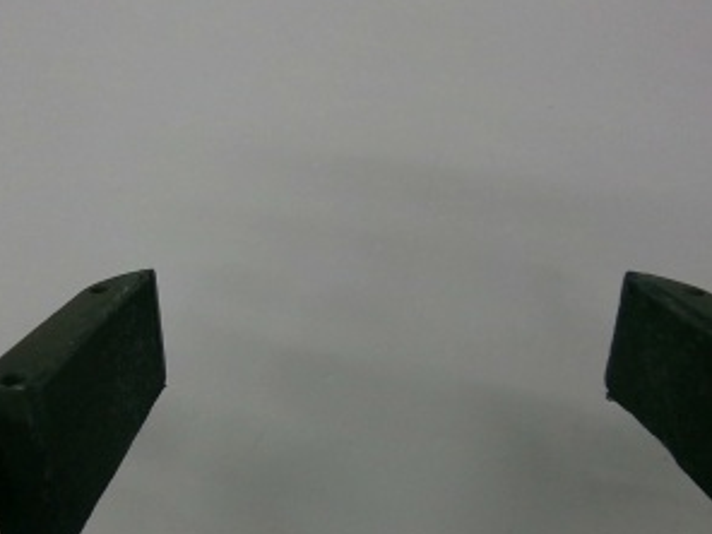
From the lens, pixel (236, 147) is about 16 cm away.
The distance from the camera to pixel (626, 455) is 11 cm.
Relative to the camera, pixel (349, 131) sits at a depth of 17 cm.
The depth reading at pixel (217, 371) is 12 cm.
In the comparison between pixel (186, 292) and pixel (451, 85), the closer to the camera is pixel (186, 292).
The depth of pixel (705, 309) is 7 cm.
